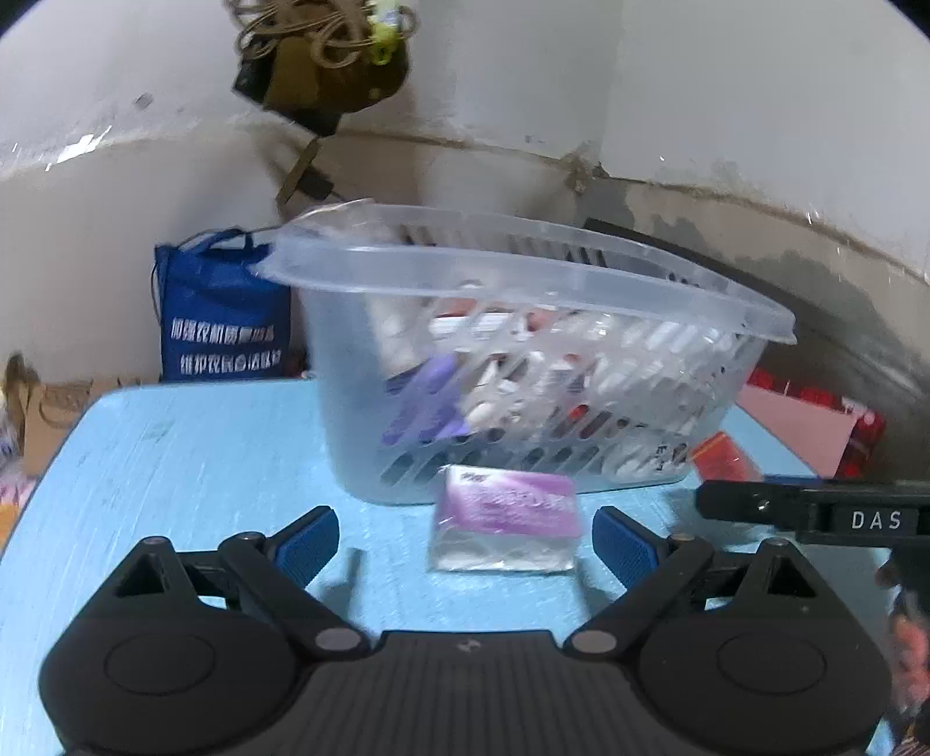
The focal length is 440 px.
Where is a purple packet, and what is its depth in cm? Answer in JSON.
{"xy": [506, 518], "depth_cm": 17.6}
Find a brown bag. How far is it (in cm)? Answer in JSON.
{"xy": [326, 64], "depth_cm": 43.4}
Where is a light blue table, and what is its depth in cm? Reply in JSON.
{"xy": [204, 466], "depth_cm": 21.6}
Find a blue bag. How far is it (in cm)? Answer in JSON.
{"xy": [221, 314], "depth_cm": 62.8}
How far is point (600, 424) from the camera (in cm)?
21.2
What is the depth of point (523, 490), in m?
0.188
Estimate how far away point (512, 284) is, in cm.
14.5
